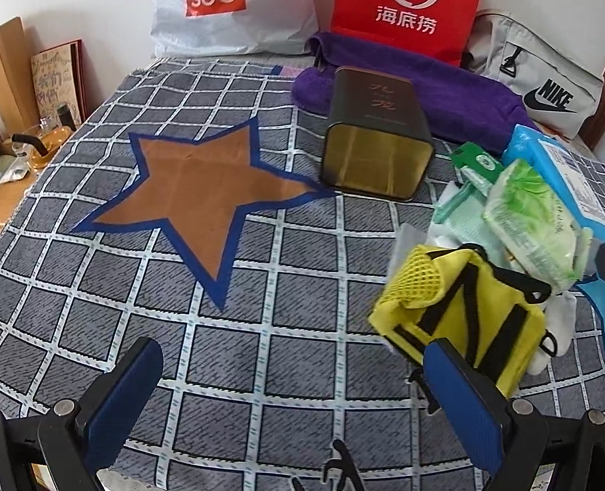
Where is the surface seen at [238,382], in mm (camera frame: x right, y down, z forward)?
(-33, 71, 149)

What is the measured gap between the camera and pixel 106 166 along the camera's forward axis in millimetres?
228

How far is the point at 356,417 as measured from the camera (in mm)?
143

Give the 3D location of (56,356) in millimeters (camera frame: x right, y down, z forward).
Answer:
(-145, 65, 132)

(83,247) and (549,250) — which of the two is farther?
(83,247)

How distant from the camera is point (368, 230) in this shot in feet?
0.731

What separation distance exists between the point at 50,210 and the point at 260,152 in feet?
0.613

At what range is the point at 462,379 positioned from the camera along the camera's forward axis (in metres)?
0.079

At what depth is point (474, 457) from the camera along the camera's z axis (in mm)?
63

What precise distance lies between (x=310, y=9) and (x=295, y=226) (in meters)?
0.375

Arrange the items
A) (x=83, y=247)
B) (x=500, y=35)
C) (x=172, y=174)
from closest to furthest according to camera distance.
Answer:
1. (x=83, y=247)
2. (x=172, y=174)
3. (x=500, y=35)

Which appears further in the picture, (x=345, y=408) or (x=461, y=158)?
(x=461, y=158)

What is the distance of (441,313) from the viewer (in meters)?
0.157

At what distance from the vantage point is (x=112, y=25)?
0.450 meters

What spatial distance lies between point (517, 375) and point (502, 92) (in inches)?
18.81

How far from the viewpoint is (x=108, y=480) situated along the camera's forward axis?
0.103 metres

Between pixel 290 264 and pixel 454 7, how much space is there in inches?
18.67

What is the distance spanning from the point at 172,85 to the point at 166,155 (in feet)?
0.473

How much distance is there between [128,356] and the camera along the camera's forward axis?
0.084 metres

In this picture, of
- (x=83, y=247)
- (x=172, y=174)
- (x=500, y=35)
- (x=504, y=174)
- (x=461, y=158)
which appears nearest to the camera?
(x=504, y=174)

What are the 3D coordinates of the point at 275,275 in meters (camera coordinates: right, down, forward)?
(-0.016, 0.018, 0.188)

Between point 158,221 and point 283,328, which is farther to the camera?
point 158,221

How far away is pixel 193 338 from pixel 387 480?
0.426 feet
